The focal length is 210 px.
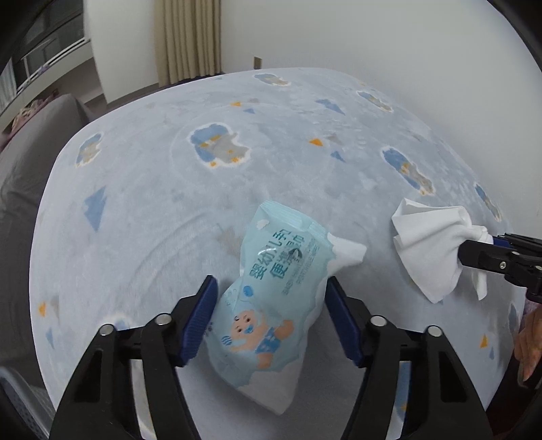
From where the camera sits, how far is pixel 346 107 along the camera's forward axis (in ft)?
0.936

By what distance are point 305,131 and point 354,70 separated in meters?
0.530

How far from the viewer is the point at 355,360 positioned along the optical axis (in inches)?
2.48

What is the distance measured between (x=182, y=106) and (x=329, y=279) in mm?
306

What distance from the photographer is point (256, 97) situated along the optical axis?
275 millimetres

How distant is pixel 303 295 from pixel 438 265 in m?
0.105

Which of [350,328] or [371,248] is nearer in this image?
[350,328]

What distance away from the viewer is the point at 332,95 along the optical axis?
30.8cm

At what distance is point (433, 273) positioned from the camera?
11.5 centimetres

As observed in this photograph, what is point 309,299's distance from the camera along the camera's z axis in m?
0.100

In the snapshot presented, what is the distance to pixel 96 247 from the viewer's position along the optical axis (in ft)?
0.427

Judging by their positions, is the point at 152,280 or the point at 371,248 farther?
the point at 371,248

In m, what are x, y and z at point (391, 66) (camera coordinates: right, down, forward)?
(0.338, -0.451, 0.380)

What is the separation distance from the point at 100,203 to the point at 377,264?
256 mm

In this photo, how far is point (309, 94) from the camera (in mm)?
297

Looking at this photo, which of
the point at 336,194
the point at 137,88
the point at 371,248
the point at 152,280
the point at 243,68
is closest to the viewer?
the point at 152,280

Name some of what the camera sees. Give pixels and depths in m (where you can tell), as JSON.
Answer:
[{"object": "light blue wet-wipe packet", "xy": [276, 298], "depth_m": 0.095}, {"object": "blue patterned bedspread", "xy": [203, 190], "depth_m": 0.169}, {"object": "white wall", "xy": [373, 51]}]

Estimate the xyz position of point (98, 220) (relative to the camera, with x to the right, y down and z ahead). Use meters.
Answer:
(-0.161, -0.005, 0.144)
